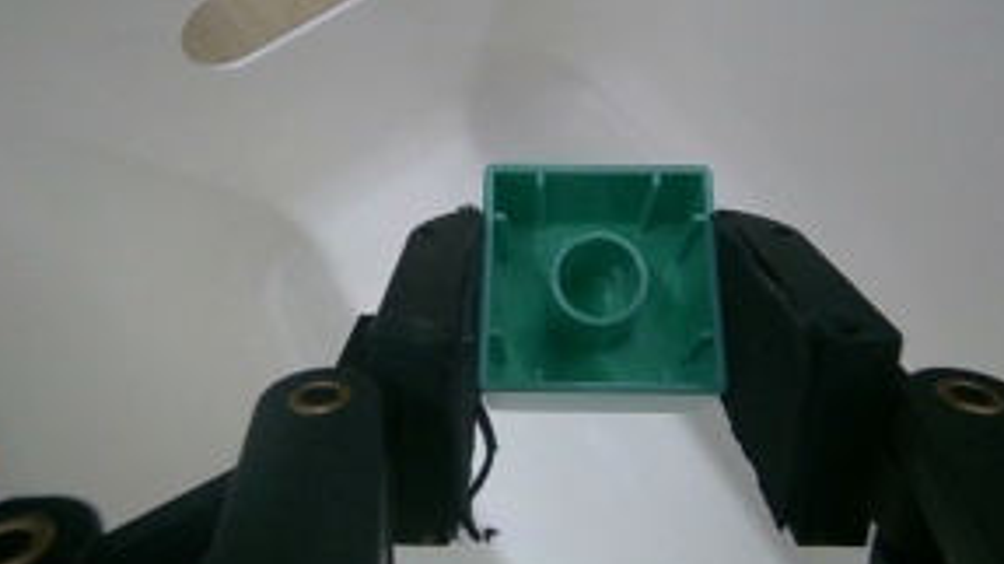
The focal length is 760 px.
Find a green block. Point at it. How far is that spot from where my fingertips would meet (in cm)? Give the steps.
Where the fingertips would meet: at (590, 264), depth ≈ 11.2 cm
Green block: at (627, 327), depth ≈ 9.2 cm
Forward = object depth - fingertip depth = 9.2 - 11.2 = -2.0 cm
Right of the fingertips ≈ 0.3 cm
Down from the fingertips ≈ 0.6 cm
Total distance = sqrt(forward^2 + right^2 + down^2) = sqrt((-2.0)^2 + 0.3^2 + 0.6^2) = 2.1 cm
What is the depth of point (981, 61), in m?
0.150
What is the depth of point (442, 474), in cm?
7.5
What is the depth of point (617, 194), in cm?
10.5
